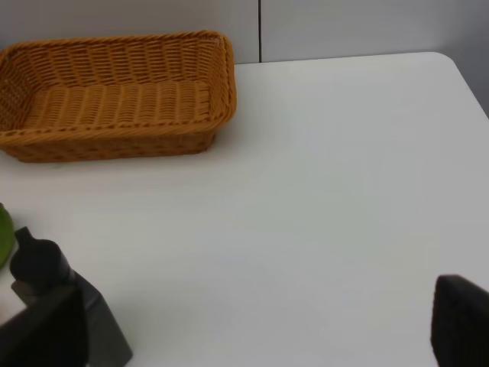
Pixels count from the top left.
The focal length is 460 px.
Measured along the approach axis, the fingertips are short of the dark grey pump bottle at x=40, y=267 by 13.2 centimetres.
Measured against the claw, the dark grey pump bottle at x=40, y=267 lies left.
